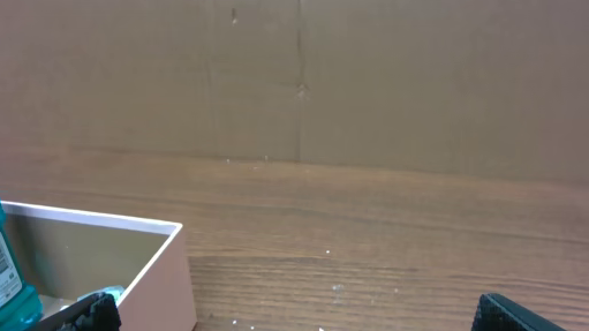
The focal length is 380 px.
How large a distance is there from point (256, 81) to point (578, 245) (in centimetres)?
47.8

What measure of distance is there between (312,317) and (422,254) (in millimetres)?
156

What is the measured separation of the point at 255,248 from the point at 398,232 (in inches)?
6.83

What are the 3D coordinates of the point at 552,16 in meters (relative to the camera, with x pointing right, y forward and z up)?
(0.334, 0.488, 0.192)

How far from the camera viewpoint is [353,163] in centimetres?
62.5

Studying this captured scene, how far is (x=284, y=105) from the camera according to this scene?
60.3cm

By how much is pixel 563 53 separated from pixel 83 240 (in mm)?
610

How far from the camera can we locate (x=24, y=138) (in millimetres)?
723

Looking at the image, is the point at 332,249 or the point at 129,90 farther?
the point at 129,90

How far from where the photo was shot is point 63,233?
314mm

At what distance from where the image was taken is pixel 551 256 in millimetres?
411

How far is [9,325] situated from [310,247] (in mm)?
283

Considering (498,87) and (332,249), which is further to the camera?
(498,87)

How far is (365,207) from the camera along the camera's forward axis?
507mm

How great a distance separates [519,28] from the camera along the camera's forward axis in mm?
500

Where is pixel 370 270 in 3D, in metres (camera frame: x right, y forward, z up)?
(0.080, 0.390, -0.110)

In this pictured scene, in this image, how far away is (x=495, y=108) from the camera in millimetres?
549

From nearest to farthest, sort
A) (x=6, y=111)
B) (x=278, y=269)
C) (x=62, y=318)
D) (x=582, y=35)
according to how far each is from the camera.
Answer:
(x=62, y=318) → (x=278, y=269) → (x=582, y=35) → (x=6, y=111)

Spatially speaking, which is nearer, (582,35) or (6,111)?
(582,35)

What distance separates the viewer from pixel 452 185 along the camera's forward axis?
57.0cm

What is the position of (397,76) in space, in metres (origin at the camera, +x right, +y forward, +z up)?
(0.151, 0.554, 0.130)

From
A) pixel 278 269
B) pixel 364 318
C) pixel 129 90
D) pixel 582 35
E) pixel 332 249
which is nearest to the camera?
pixel 364 318

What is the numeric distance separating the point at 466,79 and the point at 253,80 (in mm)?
316
